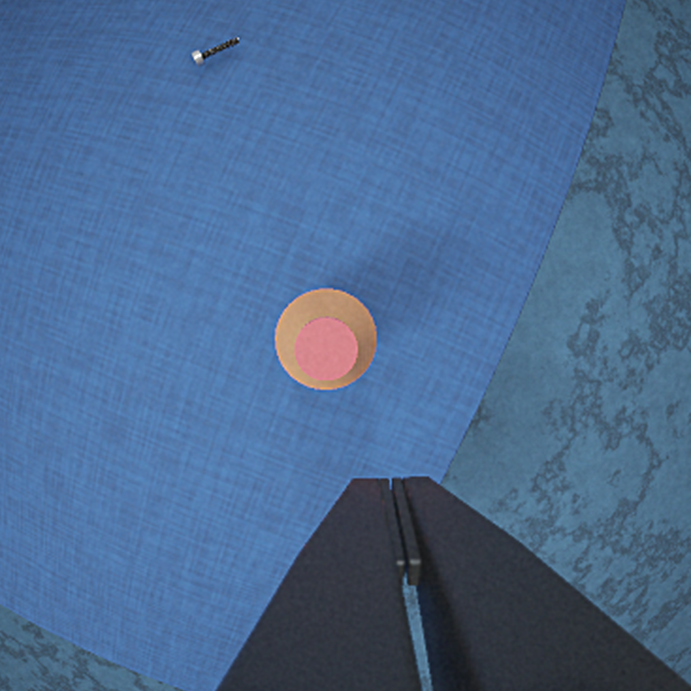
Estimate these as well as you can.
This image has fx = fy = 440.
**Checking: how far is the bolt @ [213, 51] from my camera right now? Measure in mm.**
Approximately 305 mm

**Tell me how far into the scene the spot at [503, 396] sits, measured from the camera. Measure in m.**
Approximately 1.051 m

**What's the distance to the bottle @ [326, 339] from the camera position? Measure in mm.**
Approximately 208 mm

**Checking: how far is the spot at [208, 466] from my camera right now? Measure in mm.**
Approximately 358 mm

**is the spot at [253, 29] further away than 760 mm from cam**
No

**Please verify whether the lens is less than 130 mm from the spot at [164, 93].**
No

